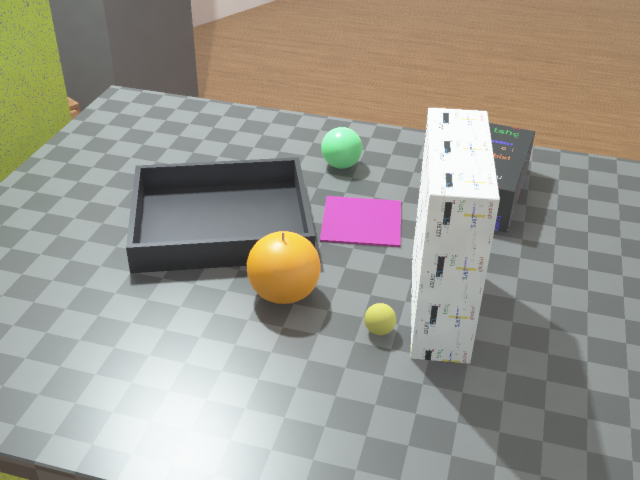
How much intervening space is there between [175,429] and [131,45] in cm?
181.4

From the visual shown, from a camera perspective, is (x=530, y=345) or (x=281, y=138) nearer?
(x=530, y=345)

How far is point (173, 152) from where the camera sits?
112.9 cm

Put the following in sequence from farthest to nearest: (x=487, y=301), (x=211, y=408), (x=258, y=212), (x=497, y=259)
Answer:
1. (x=258, y=212)
2. (x=497, y=259)
3. (x=487, y=301)
4. (x=211, y=408)

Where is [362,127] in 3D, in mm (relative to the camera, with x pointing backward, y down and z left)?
(-1198, -172, -65)

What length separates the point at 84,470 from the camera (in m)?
0.686

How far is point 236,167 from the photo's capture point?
1.040m

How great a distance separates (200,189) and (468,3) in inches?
130.40

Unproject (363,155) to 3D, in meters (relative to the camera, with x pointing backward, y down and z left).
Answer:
(-1.131, -0.122, -0.063)

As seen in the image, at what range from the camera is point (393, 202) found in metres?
1.027

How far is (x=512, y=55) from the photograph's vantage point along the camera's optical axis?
3492 mm

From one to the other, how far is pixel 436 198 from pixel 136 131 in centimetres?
63.3

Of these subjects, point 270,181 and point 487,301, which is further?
point 270,181

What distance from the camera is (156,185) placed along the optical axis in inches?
40.98

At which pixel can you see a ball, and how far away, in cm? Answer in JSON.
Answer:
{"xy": [380, 319], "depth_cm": 80.8}

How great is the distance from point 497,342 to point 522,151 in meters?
0.309

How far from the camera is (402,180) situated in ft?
3.536

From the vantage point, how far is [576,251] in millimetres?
953
